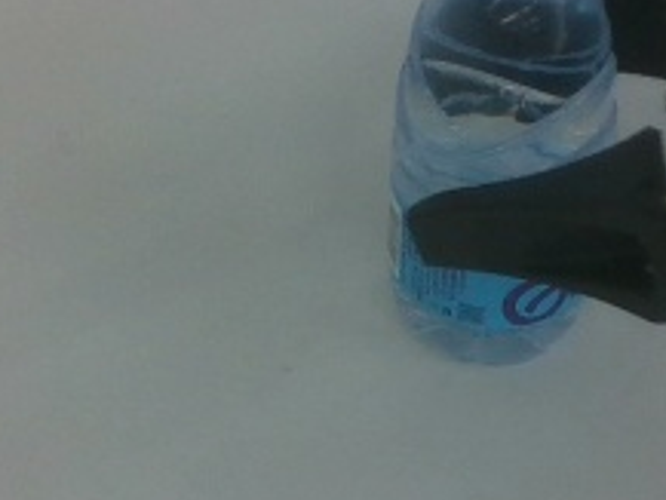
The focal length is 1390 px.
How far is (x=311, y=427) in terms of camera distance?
0.443 meters

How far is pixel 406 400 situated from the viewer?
449 millimetres

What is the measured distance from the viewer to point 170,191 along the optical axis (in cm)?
52.5

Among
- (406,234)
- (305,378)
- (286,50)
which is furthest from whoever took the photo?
(286,50)

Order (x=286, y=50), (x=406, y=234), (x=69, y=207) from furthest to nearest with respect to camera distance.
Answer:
(x=286, y=50) → (x=69, y=207) → (x=406, y=234)

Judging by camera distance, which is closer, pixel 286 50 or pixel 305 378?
pixel 305 378

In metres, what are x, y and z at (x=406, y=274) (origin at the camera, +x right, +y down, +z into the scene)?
(0.023, 0.008, 0.429)

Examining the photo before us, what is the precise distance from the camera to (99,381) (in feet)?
1.517

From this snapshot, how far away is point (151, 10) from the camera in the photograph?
0.601 m

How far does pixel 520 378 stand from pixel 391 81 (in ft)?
0.527

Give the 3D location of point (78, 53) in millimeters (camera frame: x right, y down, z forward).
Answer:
(-106, -82, 584)

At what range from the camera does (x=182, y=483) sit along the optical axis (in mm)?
431

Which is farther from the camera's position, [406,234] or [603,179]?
[406,234]

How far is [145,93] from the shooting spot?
564 millimetres

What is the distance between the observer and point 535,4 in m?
0.345

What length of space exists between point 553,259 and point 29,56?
0.296 metres

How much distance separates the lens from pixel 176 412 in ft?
1.480

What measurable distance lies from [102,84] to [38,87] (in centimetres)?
2.6

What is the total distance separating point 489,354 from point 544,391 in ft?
0.076

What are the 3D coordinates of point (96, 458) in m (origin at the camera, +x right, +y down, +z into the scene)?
(-0.075, 0.067, 0.440)

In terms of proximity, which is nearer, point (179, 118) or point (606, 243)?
point (606, 243)

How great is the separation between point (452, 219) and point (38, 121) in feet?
0.787

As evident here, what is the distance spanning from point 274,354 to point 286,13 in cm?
18.7
